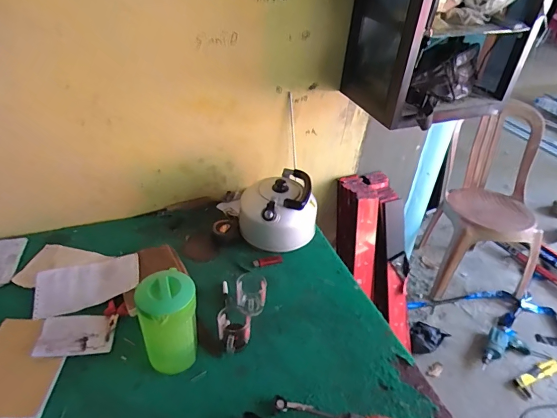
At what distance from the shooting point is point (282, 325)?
3.003ft

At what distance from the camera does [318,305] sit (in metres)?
0.971

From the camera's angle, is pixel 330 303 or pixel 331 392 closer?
pixel 331 392

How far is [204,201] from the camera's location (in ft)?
4.096

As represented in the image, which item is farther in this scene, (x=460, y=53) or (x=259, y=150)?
(x=259, y=150)

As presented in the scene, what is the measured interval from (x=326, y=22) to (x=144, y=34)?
1.616ft

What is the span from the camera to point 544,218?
2.350 m

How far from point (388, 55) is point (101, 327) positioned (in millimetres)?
978

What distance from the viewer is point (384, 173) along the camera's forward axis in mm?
1498

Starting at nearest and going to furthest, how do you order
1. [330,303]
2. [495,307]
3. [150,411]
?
[150,411], [330,303], [495,307]

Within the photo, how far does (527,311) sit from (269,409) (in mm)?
1590

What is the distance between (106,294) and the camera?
0.958 m

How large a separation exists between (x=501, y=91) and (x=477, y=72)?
0.298ft

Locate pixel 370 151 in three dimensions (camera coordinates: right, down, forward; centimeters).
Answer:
(33.1, -20.8, 141.6)

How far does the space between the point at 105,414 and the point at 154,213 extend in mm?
602

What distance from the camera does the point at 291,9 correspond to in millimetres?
1033

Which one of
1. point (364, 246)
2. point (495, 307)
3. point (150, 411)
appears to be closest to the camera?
point (150, 411)

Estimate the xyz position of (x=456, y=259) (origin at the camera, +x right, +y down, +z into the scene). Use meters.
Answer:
(0.788, 0.223, 1.743)

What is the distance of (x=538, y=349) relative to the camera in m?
1.685

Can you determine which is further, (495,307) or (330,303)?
(495,307)

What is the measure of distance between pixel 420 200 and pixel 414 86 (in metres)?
0.718

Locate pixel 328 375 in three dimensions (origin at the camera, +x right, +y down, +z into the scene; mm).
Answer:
(105, 346, 819)

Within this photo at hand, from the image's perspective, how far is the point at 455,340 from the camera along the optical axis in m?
1.697
